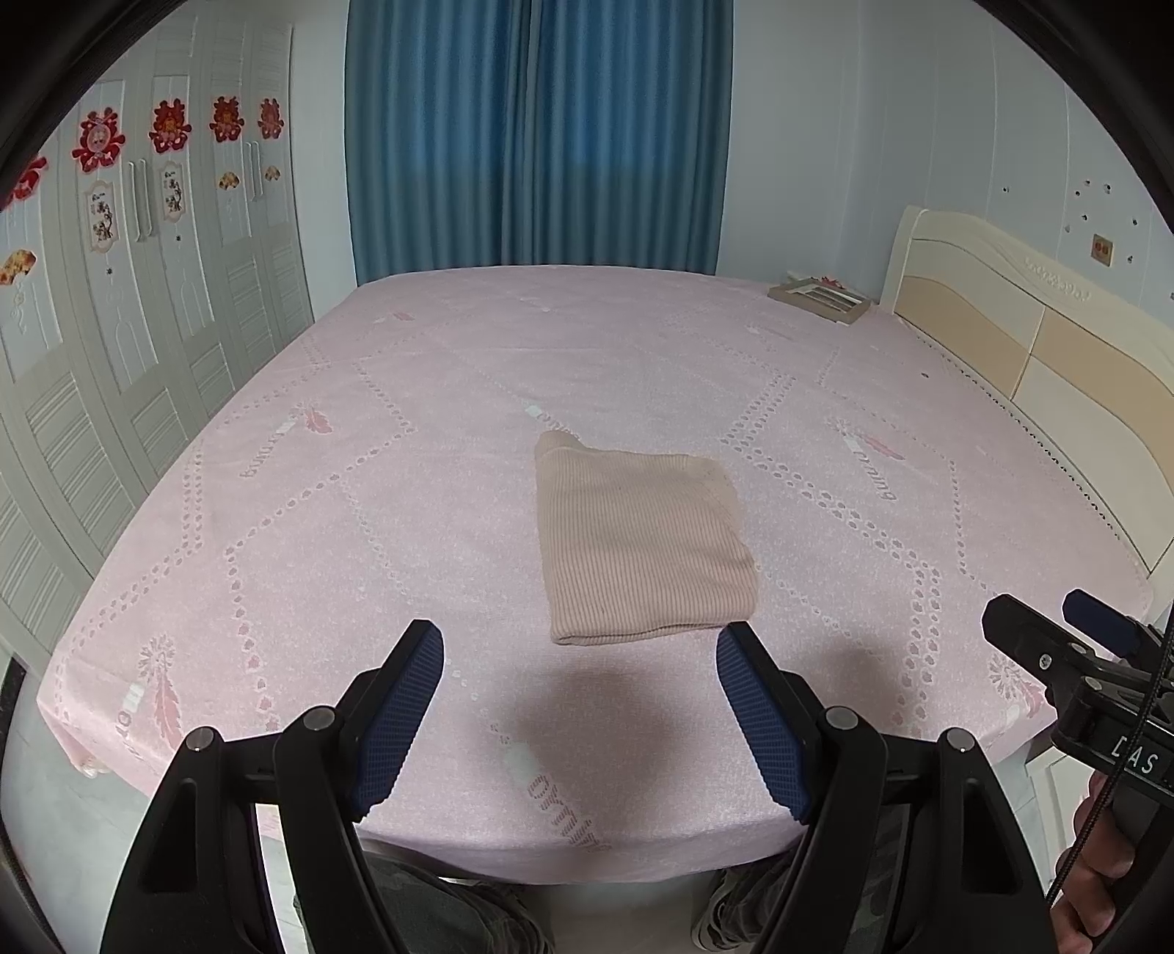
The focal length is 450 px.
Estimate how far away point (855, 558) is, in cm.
48.8
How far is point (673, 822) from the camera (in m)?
0.279
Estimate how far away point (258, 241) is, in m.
1.482
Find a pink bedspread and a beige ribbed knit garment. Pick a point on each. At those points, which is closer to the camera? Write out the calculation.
Pink bedspread: at (356, 494), depth ≈ 54.7 cm
Beige ribbed knit garment: at (646, 555), depth ≈ 45.6 cm
Compare the depths: 45.6 < 54.7
Answer: beige ribbed knit garment
